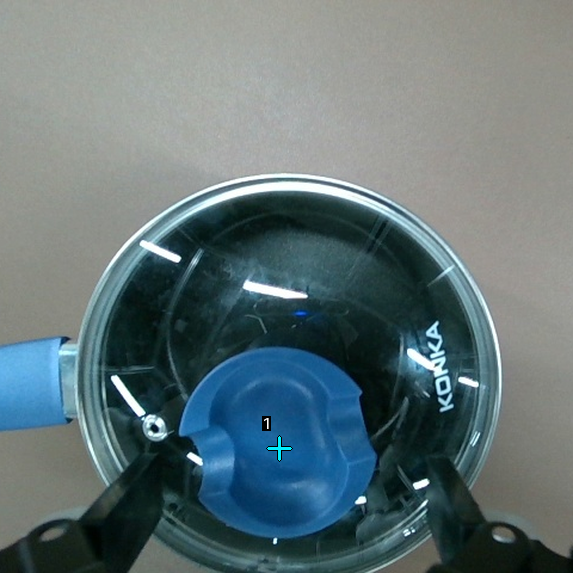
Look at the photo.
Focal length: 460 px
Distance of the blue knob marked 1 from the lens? 5.9 in
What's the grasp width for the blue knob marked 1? 2.1 in
